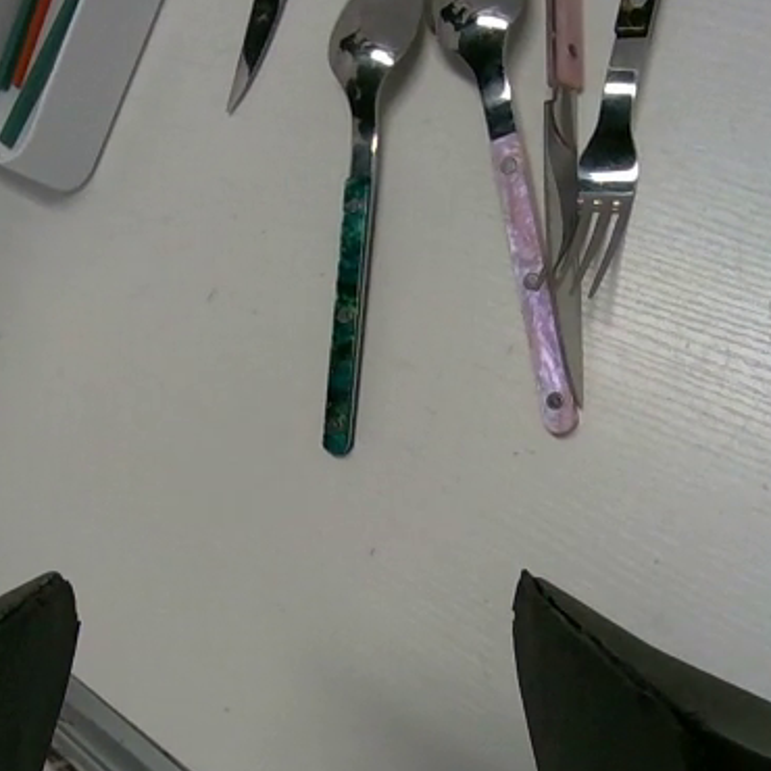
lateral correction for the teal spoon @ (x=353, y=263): right
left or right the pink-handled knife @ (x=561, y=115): right
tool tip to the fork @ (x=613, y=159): 0.235m
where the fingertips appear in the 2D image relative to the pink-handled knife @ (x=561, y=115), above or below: below
